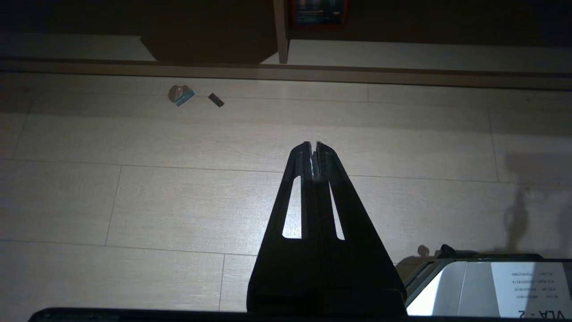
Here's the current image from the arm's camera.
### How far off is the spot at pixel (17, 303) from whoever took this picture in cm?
63.6

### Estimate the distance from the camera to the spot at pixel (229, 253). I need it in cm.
65.2

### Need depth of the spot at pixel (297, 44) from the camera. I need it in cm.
70.8

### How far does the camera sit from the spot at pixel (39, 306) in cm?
63.8

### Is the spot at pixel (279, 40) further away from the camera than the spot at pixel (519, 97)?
no

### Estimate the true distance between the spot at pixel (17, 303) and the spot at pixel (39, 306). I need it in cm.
4.7

